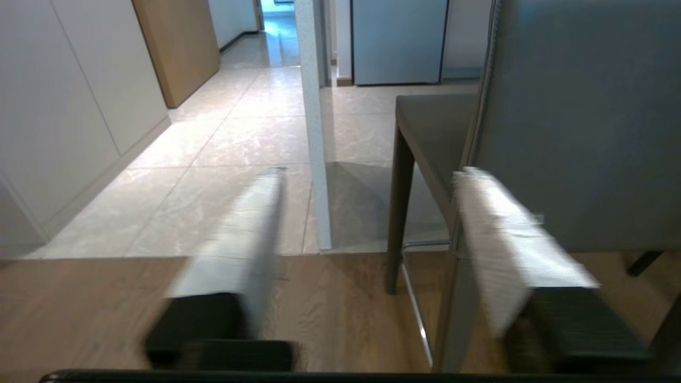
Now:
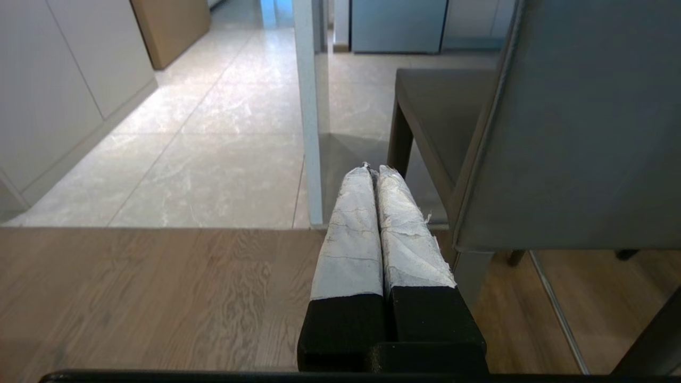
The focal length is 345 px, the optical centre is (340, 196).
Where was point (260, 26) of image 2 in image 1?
[267, 65]
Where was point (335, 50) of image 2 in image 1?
[339, 84]
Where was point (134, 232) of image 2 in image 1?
[148, 262]
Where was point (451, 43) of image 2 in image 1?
[450, 73]
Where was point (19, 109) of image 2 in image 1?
[44, 147]
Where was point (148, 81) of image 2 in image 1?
[162, 118]
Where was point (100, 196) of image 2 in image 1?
[116, 227]
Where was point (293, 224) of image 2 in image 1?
[303, 250]
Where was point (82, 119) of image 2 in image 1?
[100, 156]
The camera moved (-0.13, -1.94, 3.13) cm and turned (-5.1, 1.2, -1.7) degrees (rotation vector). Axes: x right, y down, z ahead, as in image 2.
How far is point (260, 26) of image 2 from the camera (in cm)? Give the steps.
Same point in image 1: (267, 65)
Lens distortion: small
Corrected for the turn = (267, 65) rotated by (5.1, -1.2, 1.7) degrees = (261, 25)
Disparity in x = 261 − 260 = 1 px, too small to triangulate
Depth by eye ≈ 297.8 cm
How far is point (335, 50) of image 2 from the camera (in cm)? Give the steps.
Same point in image 1: (339, 84)
Lens distortion: small
Corrected for the turn = (339, 84) rotated by (5.1, -1.2, 1.7) degrees = (336, 49)
Disparity in x = 336 − 335 = 1 px, too small to triangulate
Depth by eye ≈ 248.4 cm
